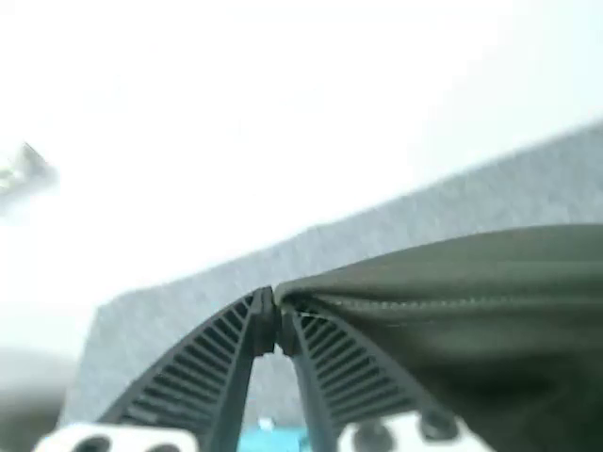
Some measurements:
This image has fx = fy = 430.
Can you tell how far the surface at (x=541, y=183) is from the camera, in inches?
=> Approximately 18.3 inches.
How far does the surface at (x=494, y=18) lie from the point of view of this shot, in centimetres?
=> Roughly 44.4 centimetres from the viewpoint.
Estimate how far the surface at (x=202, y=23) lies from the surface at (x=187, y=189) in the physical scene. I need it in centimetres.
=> It's about 21.8 centimetres.
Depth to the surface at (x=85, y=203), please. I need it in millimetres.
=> It's about 578 millimetres away.
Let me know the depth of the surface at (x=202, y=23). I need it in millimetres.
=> Around 426 millimetres.
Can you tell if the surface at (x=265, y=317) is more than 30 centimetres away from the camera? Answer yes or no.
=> No.
